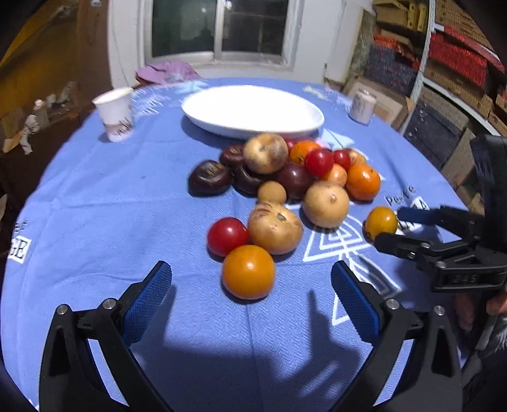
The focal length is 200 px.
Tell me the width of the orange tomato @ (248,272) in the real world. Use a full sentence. The physical width of the orange tomato @ (248,272) comes out to 3.5 centimeters.
